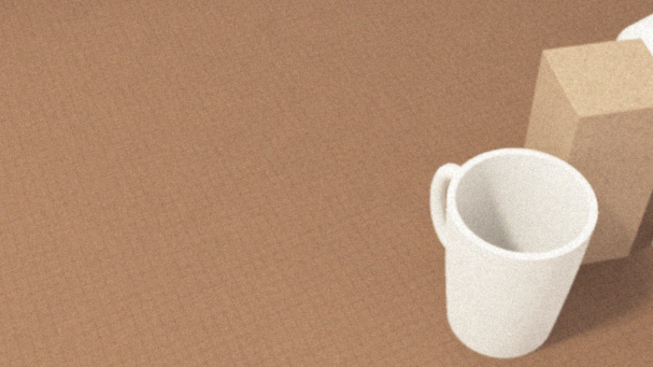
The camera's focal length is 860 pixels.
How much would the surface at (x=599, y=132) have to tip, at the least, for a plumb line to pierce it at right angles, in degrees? 90 degrees
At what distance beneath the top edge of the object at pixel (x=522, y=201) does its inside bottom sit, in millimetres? 111 mm
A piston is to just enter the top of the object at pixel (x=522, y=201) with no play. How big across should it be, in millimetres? 79 mm
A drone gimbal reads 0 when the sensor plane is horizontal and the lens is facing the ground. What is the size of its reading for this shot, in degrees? 44 degrees
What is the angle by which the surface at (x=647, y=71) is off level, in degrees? 0 degrees
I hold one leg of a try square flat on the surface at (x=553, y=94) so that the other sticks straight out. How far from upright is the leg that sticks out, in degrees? 90 degrees
